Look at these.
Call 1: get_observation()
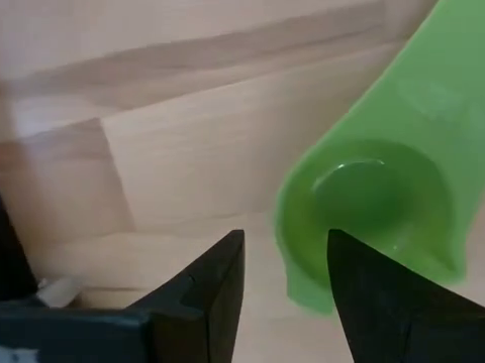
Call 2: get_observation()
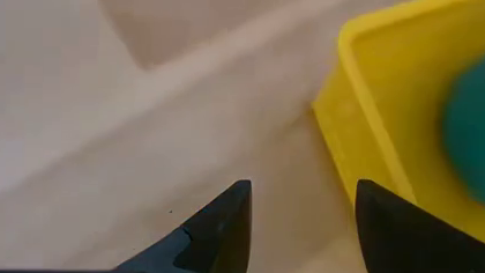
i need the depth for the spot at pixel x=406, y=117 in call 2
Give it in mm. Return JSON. {"result_mm": 157}
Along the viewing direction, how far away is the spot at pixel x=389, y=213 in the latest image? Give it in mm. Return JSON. {"result_mm": 81}
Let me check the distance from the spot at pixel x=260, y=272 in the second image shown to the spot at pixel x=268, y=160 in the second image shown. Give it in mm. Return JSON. {"result_mm": 43}
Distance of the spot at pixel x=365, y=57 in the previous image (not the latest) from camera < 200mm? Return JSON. {"result": true}
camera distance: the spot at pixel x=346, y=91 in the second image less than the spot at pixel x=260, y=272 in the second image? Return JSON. {"result": true}
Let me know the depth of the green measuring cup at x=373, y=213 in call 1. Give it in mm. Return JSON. {"result_mm": 113}
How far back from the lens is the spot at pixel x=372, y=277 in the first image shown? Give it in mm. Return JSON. {"result_mm": 72}
